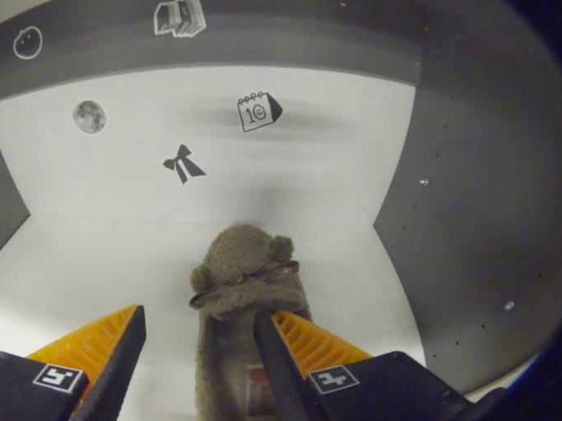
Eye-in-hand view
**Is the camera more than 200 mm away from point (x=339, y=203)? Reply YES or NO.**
YES

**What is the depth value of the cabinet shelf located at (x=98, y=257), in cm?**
about 24.3 cm

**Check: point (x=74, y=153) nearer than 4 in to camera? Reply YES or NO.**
NO

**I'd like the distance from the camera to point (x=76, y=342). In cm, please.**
about 7.8 cm

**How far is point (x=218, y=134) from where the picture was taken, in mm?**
about 247 mm

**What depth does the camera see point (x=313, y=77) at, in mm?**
about 224 mm

